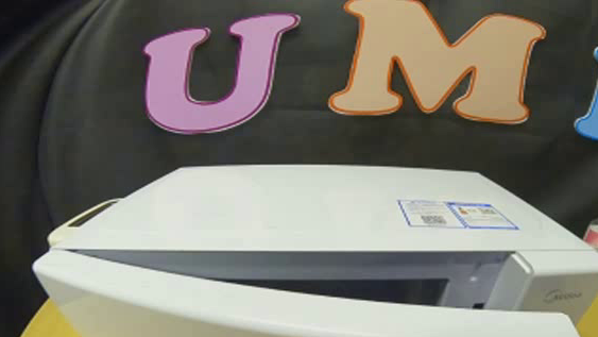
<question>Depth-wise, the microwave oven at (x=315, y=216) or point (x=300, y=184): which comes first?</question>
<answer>microwave oven at (x=315, y=216)</answer>
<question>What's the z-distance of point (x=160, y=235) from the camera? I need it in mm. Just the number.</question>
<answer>212</answer>
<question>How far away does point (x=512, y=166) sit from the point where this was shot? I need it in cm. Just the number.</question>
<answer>56.0</answer>
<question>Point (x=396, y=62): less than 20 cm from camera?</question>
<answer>no</answer>
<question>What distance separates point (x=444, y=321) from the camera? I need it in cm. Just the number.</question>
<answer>11.8</answer>
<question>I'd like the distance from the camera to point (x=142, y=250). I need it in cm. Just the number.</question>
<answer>19.4</answer>
